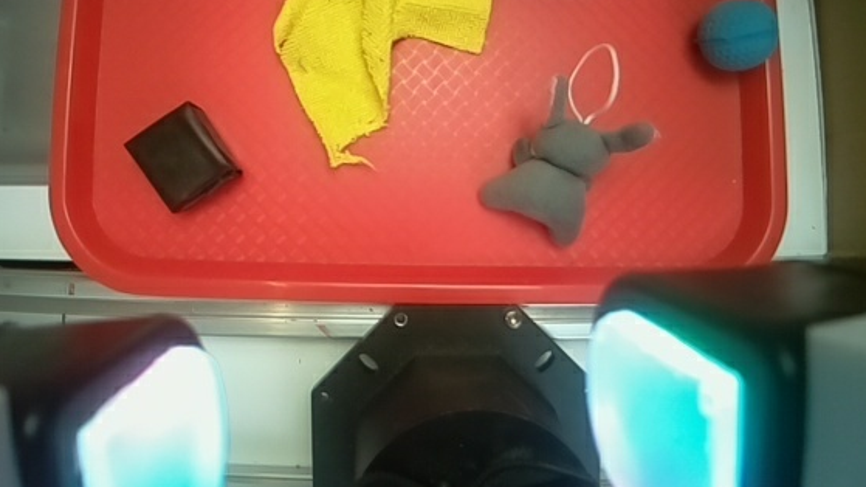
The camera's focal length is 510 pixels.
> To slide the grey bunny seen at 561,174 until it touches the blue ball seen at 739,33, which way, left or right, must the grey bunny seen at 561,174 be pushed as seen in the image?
right
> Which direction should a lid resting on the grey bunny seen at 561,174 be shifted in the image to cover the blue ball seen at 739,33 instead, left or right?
right
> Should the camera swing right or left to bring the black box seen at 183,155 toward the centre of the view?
left
